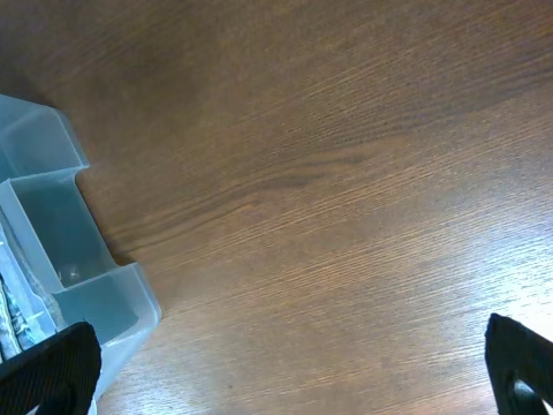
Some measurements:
I need to center on the container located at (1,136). Shift left or right?
The answer is left.
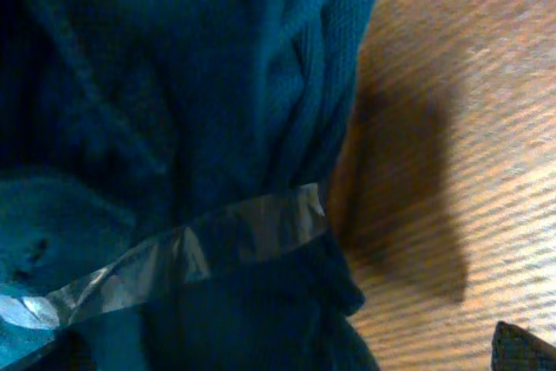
I need to center on the dark garment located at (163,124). Shift left or right?
The answer is left.
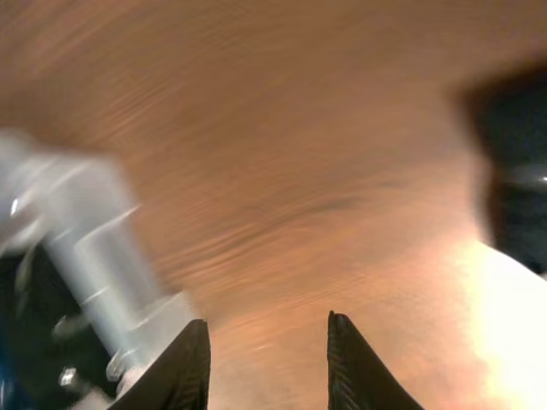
I need to center on the dark garment located at (29,308). Shift left or right?
The answer is left.
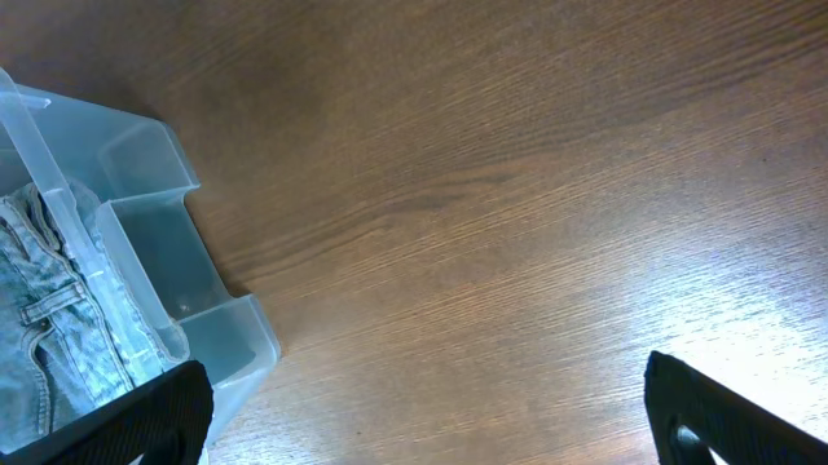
I need to center on the container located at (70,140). Shift left or right?
The answer is left.
